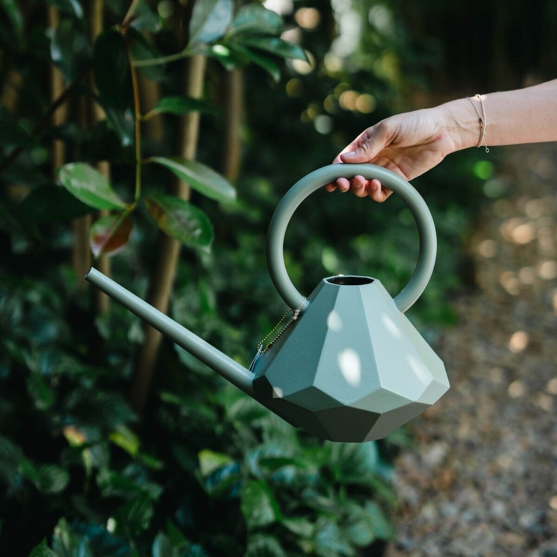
Question: Estimate the distance from the camera to the gold bracelet near <481, 120>. Give it in centimetres.
Answer: 97.1 cm

Question: Estimate the distance from the camera to the chain bracelet near <484, 122>. Give it in centimetres.
Answer: 97.0 cm

Question: Estimate the distance from the camera to the round handle. Give it in centimetres.
Answer: 82.7 cm

Question: Estimate the distance from the camera to the plant stem near <166, 247>. Give it in centimetres.
Answer: 138.8 cm

Question: Estimate the distance from the camera to the watering can near <330, 336>. Give it in centimetres.
Answer: 80.9 cm

Question: Estimate the distance from the camera to the long spout. Give it in centimetres.
Answer: 88.0 cm

Question: Tell me the width of the watering can near <330, 336> in the real world. Give it in centimetres.
Answer: 34.1 cm

